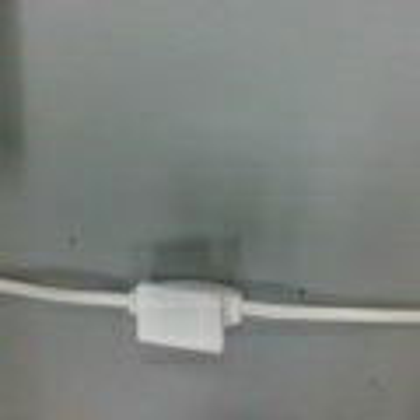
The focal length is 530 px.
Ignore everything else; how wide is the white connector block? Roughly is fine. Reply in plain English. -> The estimated width of the white connector block is 3 cm.
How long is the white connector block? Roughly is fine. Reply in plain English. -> The overall length of the white connector block works out to 5 cm.
